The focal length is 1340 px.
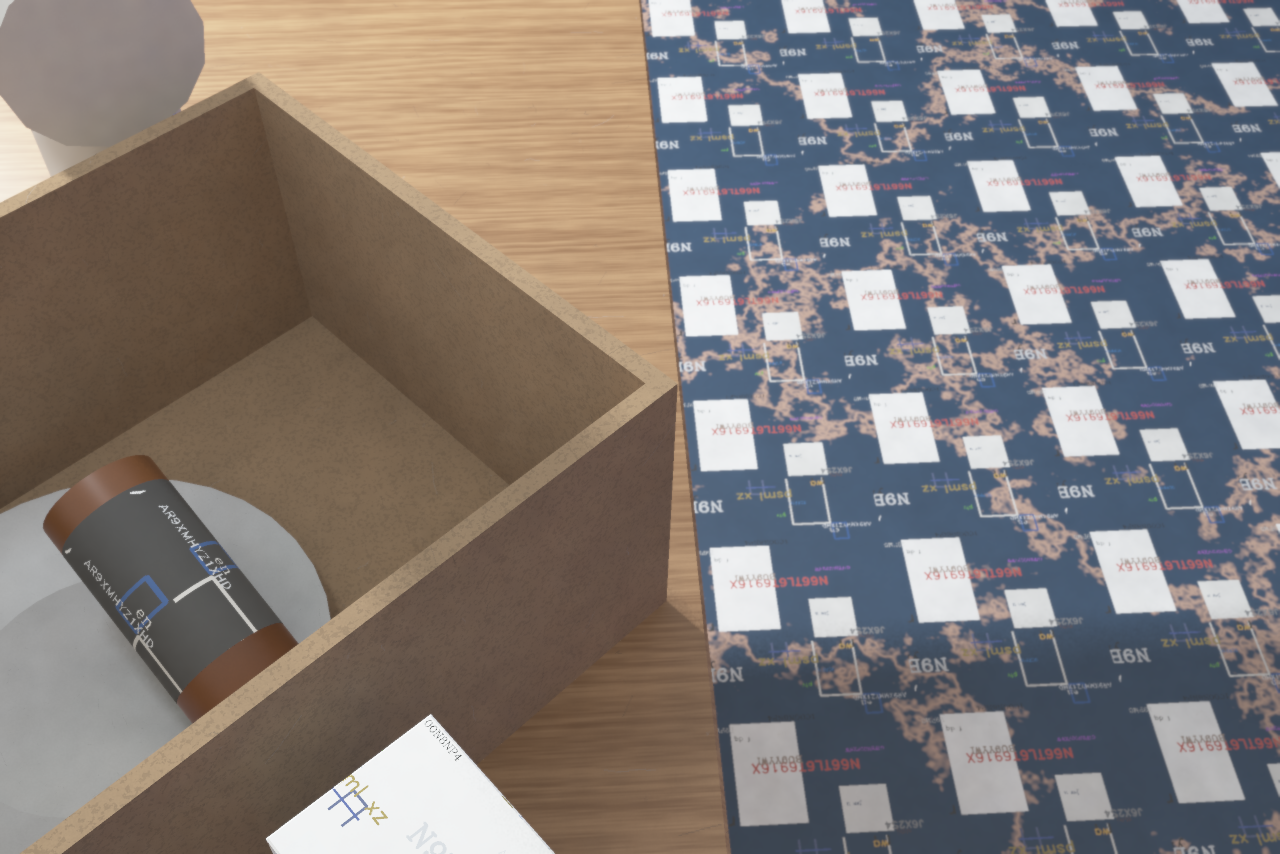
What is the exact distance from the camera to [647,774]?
0.63 m

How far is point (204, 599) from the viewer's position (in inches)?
23.03

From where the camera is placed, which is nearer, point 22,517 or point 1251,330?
point 22,517

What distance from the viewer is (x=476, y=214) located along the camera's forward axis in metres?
0.88

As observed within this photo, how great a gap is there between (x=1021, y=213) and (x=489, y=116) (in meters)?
1.11

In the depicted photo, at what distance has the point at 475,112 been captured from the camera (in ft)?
3.10

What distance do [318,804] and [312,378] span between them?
14.72 inches

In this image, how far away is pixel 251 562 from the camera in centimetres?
68.2

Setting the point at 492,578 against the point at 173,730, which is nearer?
the point at 492,578

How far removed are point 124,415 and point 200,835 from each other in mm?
329

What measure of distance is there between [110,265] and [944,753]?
96.3 centimetres

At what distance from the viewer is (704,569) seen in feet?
4.83

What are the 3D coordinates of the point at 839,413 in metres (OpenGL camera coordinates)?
(0.241, 0.016, -1.617)

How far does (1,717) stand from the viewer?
2.089 feet

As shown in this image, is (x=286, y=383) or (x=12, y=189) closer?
(x=286, y=383)

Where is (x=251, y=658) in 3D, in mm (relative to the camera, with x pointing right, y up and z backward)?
(-168, -100, -580)

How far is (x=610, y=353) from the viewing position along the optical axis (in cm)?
56.9
